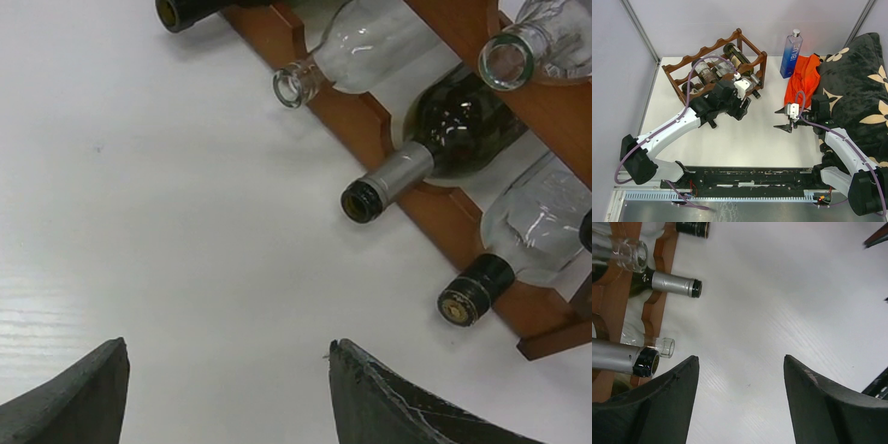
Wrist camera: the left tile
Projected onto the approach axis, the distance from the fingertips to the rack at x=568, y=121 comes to 6.5 inches.
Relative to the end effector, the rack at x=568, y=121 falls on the right.
